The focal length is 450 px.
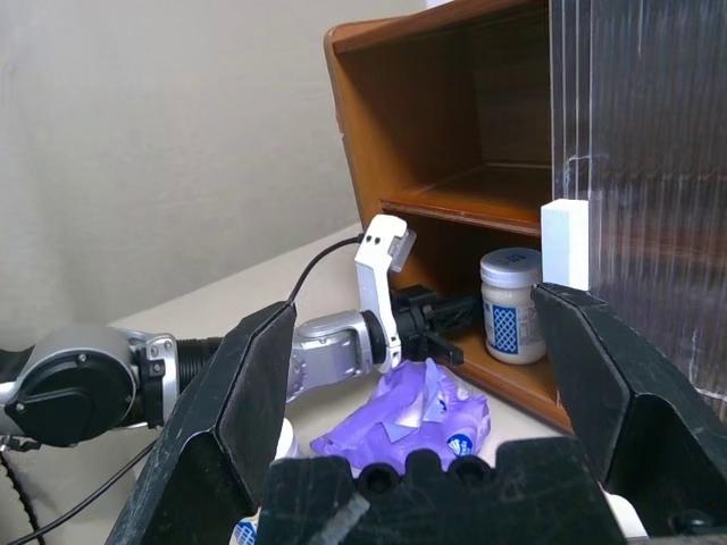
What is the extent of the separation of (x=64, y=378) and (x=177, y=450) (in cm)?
23.0

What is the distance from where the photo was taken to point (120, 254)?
74.5 centimetres

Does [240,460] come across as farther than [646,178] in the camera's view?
No

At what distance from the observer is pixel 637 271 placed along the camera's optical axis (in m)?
0.24

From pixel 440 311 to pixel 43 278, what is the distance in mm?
639

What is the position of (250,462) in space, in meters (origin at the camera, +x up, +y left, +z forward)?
(-0.033, 0.019, 0.077)

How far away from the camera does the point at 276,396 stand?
9.4 cm

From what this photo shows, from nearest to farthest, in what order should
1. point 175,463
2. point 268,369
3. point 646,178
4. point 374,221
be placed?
1. point 175,463
2. point 268,369
3. point 646,178
4. point 374,221

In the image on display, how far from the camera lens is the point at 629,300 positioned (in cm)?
25.4

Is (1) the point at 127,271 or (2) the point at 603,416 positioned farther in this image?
(1) the point at 127,271

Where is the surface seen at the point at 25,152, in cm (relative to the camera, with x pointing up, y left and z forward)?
(17.2, 47.9, 63.6)

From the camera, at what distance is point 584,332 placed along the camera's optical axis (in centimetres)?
8.3

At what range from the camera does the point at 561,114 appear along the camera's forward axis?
0.24m

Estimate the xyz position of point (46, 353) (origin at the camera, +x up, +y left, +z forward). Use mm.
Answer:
(-46, 177, 251)

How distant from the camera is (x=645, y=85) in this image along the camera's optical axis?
8.24 inches

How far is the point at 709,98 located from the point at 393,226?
0.20m

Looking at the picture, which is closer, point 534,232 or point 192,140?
point 534,232

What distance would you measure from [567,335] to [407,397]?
8.54 inches

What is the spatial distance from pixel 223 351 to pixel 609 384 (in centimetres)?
6.8

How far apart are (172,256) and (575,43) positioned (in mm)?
727

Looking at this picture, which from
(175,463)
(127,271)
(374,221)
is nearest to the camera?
(175,463)

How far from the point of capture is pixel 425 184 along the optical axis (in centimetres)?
43.9

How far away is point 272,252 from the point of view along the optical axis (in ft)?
2.97
